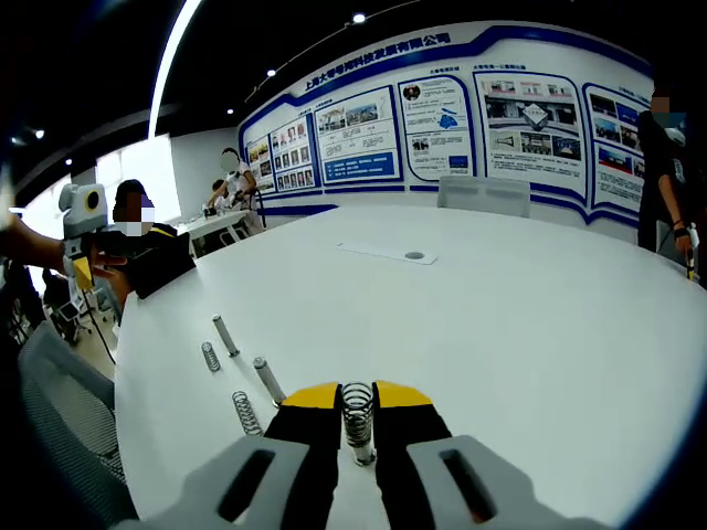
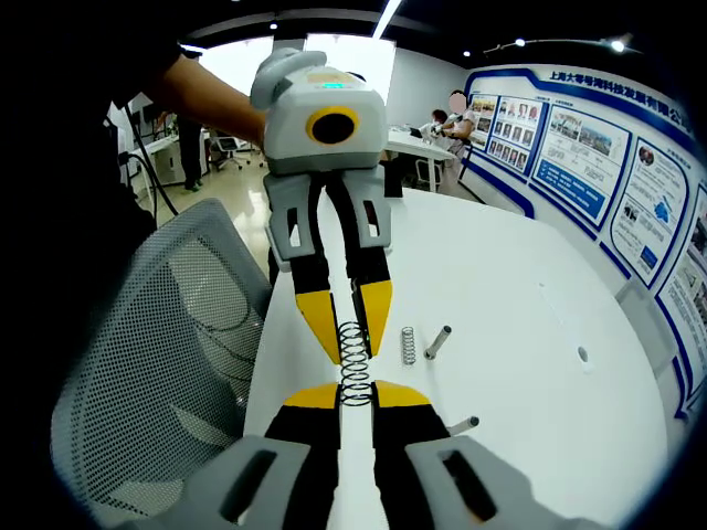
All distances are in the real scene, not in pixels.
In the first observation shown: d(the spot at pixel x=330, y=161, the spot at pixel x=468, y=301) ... 2.8 m
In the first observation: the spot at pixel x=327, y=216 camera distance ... 1.0 m
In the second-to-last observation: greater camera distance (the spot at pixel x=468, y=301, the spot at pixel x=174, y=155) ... the spot at pixel x=174, y=155
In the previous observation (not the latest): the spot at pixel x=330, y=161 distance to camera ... 2.7 m
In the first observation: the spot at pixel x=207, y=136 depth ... 3.5 m
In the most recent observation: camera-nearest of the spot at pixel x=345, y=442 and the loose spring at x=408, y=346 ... the spot at pixel x=345, y=442
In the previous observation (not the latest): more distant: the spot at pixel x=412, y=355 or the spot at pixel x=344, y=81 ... the spot at pixel x=344, y=81
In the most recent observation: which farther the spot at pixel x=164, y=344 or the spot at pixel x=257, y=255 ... the spot at pixel x=257, y=255
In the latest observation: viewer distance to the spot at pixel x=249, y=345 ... 0.3 m
